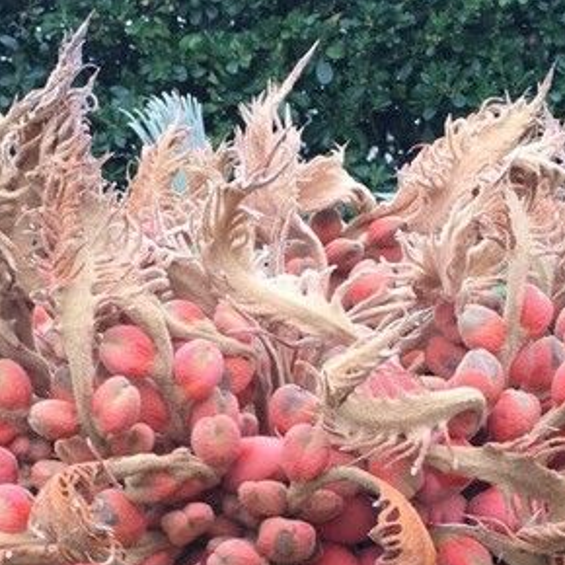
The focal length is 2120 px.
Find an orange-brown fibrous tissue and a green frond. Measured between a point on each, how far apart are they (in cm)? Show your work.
Orange-brown fibrous tissue: pixel (217, 443), depth ≈ 83.0 cm
Green frond: pixel (170, 117), depth ≈ 151.6 cm
Gap across the image ≈ 23.8 cm
Depth gap = 151.6 − 83.0 = 68.6 cm
Total distance = √(gap across the image² + depth gap²) = √(23.8² + 68.6²) = 72.6 cm
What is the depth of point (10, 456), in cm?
85.1
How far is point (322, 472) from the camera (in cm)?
82.6
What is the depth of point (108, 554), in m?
0.806
